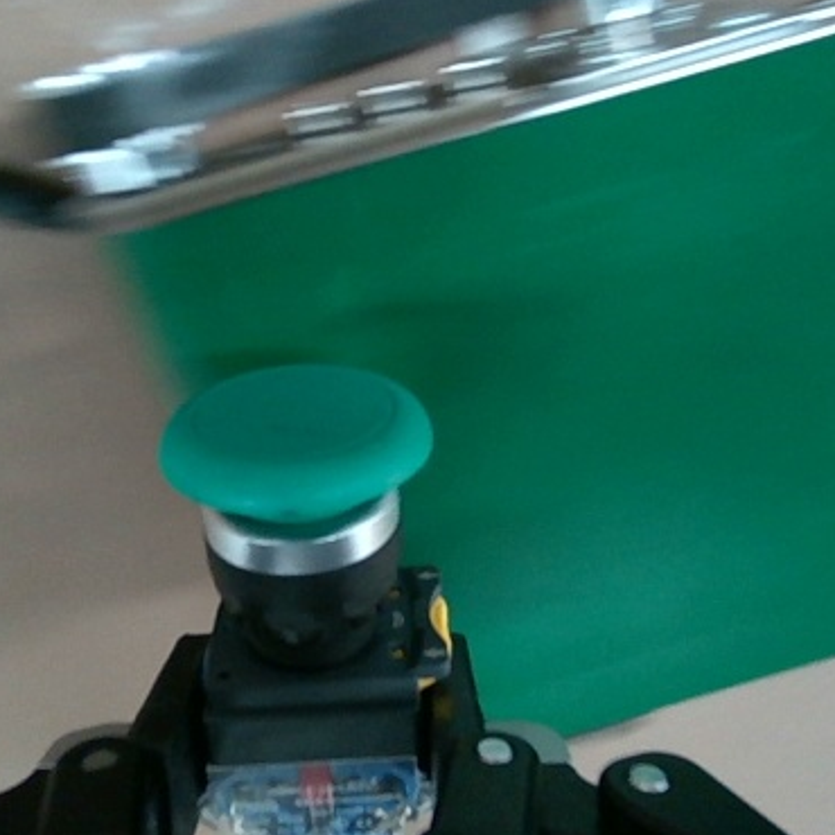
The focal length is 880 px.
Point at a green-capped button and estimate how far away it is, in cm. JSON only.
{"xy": [283, 443], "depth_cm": 13.1}
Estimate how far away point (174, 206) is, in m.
0.155
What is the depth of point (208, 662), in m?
0.134
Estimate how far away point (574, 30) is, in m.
0.173
